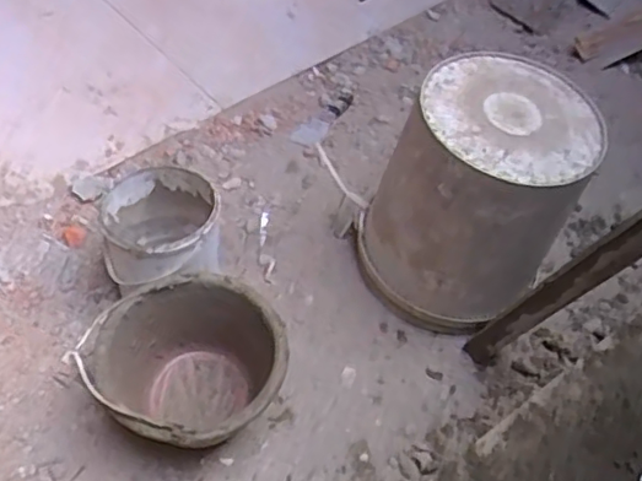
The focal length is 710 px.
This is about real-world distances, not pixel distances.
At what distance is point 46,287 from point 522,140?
0.781 m

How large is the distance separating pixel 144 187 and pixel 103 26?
52.6cm

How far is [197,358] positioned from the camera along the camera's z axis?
107.6 centimetres

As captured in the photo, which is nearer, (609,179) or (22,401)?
(22,401)

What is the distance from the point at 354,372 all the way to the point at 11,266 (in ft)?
1.957

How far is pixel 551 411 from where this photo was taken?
3.472 ft

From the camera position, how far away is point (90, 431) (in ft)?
3.340

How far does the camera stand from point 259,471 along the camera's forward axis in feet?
3.302

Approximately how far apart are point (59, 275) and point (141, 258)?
25.0 cm

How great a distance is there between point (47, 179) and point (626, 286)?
40.75 inches

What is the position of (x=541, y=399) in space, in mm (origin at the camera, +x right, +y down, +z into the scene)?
(326, 234, 1070)

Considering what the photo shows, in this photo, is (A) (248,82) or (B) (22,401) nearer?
(B) (22,401)

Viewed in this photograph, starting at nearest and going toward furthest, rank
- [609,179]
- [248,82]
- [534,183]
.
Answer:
[534,183], [609,179], [248,82]

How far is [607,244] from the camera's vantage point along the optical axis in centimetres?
84.1

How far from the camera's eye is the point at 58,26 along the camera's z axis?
1492mm

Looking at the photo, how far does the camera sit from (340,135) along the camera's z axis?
1396 millimetres

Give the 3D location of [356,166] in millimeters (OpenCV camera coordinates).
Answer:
(67, -141, 1348)

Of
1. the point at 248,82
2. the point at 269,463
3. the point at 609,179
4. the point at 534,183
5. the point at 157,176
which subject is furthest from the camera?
the point at 248,82

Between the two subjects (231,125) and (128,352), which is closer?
(128,352)

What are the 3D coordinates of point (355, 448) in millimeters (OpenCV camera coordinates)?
(48, 292, 1016)

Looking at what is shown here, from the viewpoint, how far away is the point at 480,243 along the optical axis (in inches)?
38.28

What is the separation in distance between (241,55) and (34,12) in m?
0.461

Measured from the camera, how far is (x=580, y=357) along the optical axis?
1120 mm
